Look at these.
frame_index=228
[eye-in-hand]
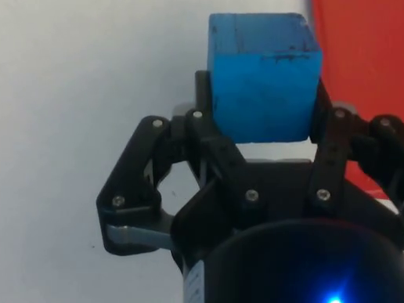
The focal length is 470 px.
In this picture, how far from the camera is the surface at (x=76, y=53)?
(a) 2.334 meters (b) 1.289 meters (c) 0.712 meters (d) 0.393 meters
(d) 0.393 meters
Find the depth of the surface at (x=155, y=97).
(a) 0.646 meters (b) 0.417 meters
(b) 0.417 meters
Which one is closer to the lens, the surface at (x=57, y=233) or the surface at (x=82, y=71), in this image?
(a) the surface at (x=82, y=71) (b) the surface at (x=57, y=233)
(a) the surface at (x=82, y=71)
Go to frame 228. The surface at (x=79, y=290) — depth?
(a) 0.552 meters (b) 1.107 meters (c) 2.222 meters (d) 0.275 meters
(a) 0.552 meters
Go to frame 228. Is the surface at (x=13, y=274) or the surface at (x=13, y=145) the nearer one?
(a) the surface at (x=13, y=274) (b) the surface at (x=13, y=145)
(b) the surface at (x=13, y=145)
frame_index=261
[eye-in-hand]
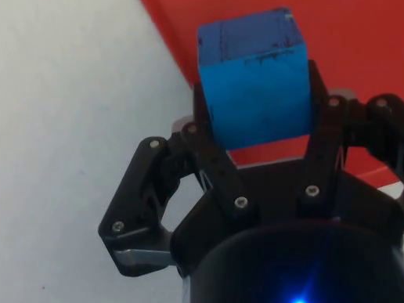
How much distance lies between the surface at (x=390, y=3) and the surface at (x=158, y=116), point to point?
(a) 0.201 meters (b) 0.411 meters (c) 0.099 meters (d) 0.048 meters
(a) 0.201 meters
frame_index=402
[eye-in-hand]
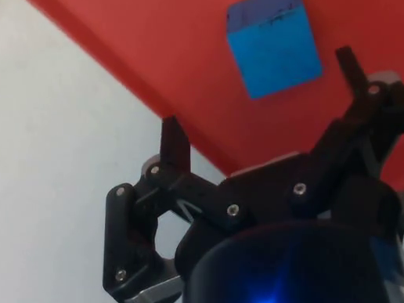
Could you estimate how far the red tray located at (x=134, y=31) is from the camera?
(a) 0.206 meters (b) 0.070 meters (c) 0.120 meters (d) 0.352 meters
(d) 0.352 meters
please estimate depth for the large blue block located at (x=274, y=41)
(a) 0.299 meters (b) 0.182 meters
(a) 0.299 meters
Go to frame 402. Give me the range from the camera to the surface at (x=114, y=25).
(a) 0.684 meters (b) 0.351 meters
(b) 0.351 meters
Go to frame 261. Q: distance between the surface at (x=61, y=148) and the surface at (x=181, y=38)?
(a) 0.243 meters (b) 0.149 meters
(b) 0.149 meters
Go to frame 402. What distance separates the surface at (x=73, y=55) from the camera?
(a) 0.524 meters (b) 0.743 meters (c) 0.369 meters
(c) 0.369 meters
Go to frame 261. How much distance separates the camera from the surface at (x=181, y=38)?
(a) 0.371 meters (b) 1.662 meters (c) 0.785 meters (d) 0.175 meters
(a) 0.371 meters
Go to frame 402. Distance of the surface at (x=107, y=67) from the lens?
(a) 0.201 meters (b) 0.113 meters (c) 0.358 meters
(c) 0.358 meters
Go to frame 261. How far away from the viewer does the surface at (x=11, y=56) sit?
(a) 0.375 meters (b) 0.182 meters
(a) 0.375 meters
